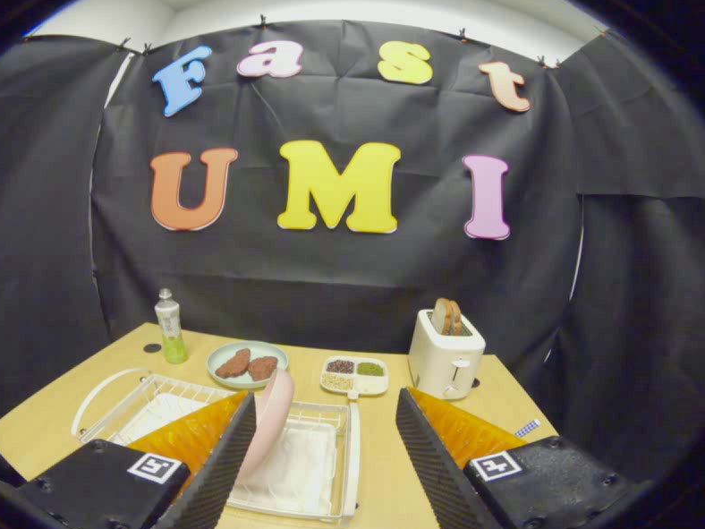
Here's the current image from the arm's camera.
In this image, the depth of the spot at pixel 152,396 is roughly 42.8 centimetres.
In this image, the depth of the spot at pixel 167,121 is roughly 73.5 centimetres.
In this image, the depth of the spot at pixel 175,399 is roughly 44.1 centimetres.
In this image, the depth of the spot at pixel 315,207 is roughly 83.9 centimetres.
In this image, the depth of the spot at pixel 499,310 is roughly 91.2 centimetres.
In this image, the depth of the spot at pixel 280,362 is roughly 67.3 centimetres.
